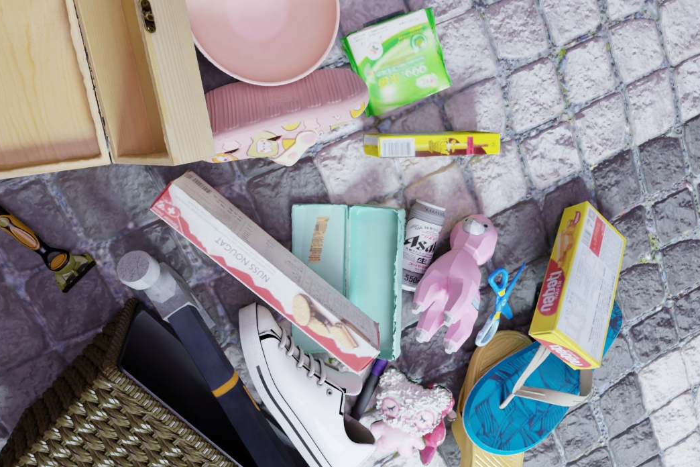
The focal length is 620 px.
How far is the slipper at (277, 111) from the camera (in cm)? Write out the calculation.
Edges: (211, 126), (368, 102)
Actual size parallel to the image plane: about 16.8 cm
Size in the image = sqrt((368 - 211)^2 + (126 - 102)^2) = 159 px
Distance from the camera = focal length * actual size / size in the image = 620 * 16.8 / 159 = 65.5 cm
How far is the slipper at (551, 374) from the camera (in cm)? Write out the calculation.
Edges: (617, 303), (475, 445)
Actual size parallel to the image plane: about 26.1 cm
Size in the image = sqrt((617 - 475)^2 + (445 - 303)^2) = 201 px
Distance from the camera = focal length * actual size / size in the image = 620 * 26.1 / 201 = 80.5 cm
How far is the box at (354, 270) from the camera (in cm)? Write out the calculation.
Edges: (376, 206), (376, 357)
Actual size parallel to the image plane: about 18.0 cm
Size in the image = 357 - 206 = 151 px
Distance from the camera = focal length * actual size / size in the image = 620 * 18.0 / 151 = 73.9 cm
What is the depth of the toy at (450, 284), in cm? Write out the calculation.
Edges: (481, 214), (446, 353)
Actual size parallel to the image plane: about 17.5 cm
Size in the image = sqrt((481 - 446)^2 + (353 - 214)^2) = 143 px
Distance from the camera = focal length * actual size / size in the image = 620 * 17.5 / 143 = 75.9 cm
